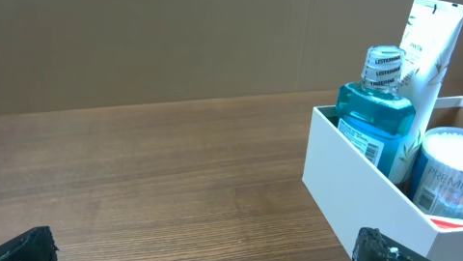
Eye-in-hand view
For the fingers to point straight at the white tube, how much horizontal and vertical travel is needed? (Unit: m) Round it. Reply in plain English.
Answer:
Getting the TCP in line with the white tube takes 0.20 meters to the right and 0.04 meters up.
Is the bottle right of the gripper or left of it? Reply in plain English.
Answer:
The side of the gripper that the bottle is on is the right.
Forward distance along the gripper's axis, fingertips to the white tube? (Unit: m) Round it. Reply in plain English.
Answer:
For the fingertips to be even with the white tube, the arm must advance 0.22 meters.
